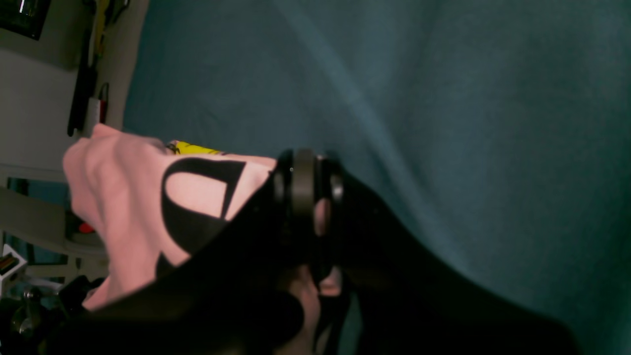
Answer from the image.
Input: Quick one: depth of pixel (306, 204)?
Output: 0.089 meters.
